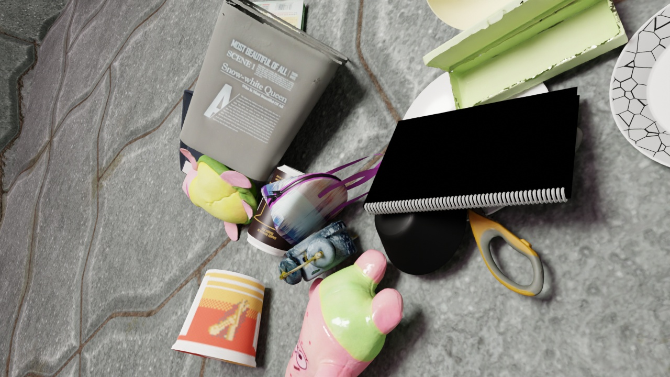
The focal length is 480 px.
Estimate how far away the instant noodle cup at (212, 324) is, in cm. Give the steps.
Endpoints: (231, 271), (212, 358)
True size ≈ 13.6 cm
Size in pixels = √((231 - 212)² + (358 - 271)²) = 89 px
Depth = focal length · true size / size in pixels = 480 · 13.6 / 89 = 73.3 cm
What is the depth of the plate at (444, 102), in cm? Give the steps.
Endpoints: (540, 83), (488, 215)
True size ≈ 17.1 cm
Size in pixels = √((540 - 488)² + (215 - 83)²) = 142 px
Depth = focal length · true size / size in pixels = 480 · 17.1 / 142 = 57.8 cm
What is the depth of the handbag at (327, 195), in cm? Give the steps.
Endpoints: (268, 206), (379, 164)
True size ≈ 16.0 cm
Size in pixels = √((379 - 268)² + (206 - 164)²) = 119 px
Depth = focal length · true size / size in pixels = 480 · 16.0 / 119 = 64.5 cm
